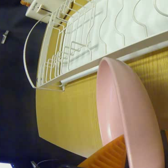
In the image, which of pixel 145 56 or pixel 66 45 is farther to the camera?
pixel 66 45

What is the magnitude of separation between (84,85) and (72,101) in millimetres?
69

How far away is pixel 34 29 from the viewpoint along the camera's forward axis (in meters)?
0.961

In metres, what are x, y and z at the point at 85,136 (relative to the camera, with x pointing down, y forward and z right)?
(0.134, 0.326, -0.005)

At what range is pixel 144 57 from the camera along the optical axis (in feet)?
0.688

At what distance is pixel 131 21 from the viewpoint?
9.62 inches

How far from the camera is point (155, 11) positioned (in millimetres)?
201

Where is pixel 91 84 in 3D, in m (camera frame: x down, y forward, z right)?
(0.000, 0.320, 0.016)

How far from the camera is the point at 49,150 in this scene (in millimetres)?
979

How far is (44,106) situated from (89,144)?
11.69 inches

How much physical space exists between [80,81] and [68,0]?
0.249 m

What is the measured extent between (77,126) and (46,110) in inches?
8.86

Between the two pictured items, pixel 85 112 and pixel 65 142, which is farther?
pixel 65 142

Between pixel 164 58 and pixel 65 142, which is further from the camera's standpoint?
pixel 65 142

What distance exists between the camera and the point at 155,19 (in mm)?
201

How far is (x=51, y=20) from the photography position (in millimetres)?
413

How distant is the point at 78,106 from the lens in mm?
354
